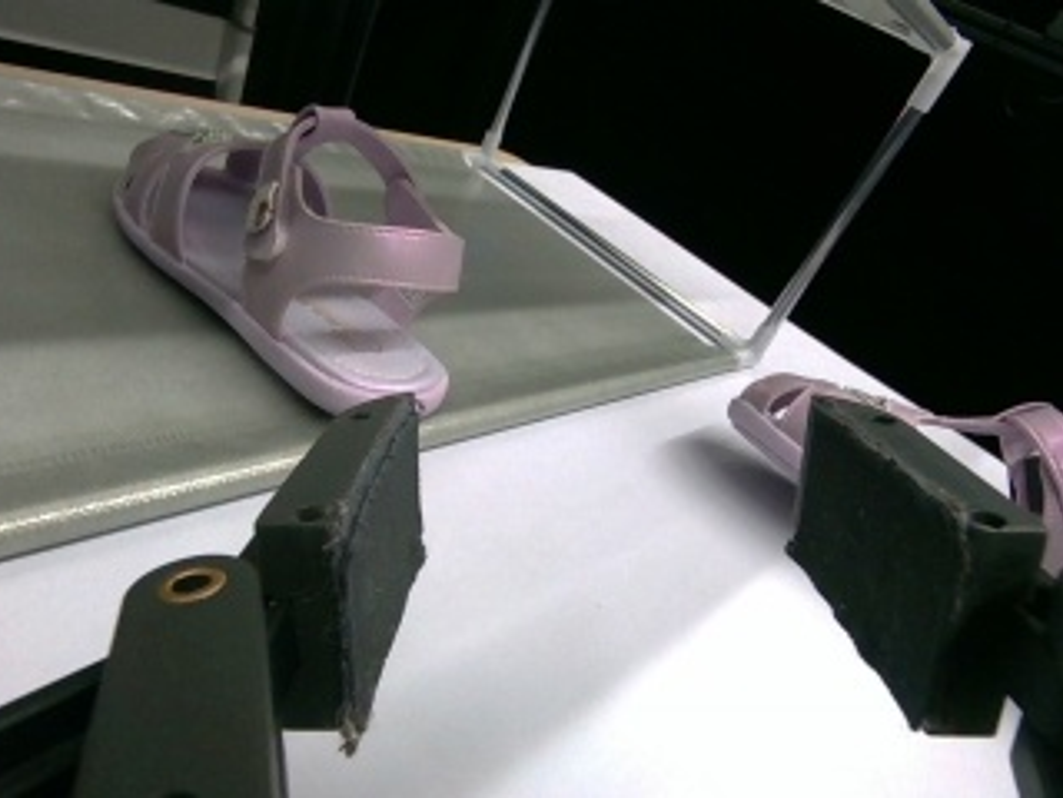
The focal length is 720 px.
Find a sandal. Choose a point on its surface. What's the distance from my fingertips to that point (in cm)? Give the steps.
Where the fingertips would meet: at (609, 447), depth ≈ 11.4 cm
Sandal: at (320, 284), depth ≈ 20.9 cm
Forward = object depth − fingertip depth = 20.9 − 11.4 = 9.5 cm
Right of the fingertips ≈ -7.6 cm
Down from the fingertips ≈ -4.1 cm
Distance = √(forward² + right² + down²) = √(9.5² + (-7.6)² + (-4.1)²) = 12.8 cm
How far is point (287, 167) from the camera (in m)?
0.218
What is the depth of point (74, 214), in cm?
26.6
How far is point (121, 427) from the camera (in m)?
0.195
